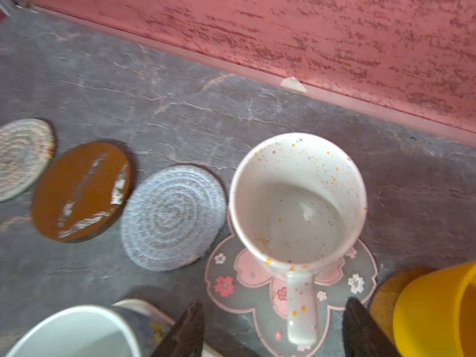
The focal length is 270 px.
Query: Going by the photo, to move the brown disc at (382, 299) to where the pink flower coaster at (251, 283) is, would you go right or left?
Result: Left
Query: What horizontal direction, left or right, takes the brown disc at (382, 299) to the speckled white cup at (298, 201) in this picture?
Result: Left
Query: Would moving the gripper ahead by 13 cm leave its fingertips short of the speckled white cup at (298, 201)? Yes or no?
Result: Yes
Query: To get the brown disc at (382, 299) to the speckled white cup at (298, 201), which way does it have to go in the frame: down or up?
Result: Up
Query: Judging by the image, which way, down or up, should the speckled white cup at (298, 201) go to reach the pink flower coaster at (251, 283)?
Result: Down
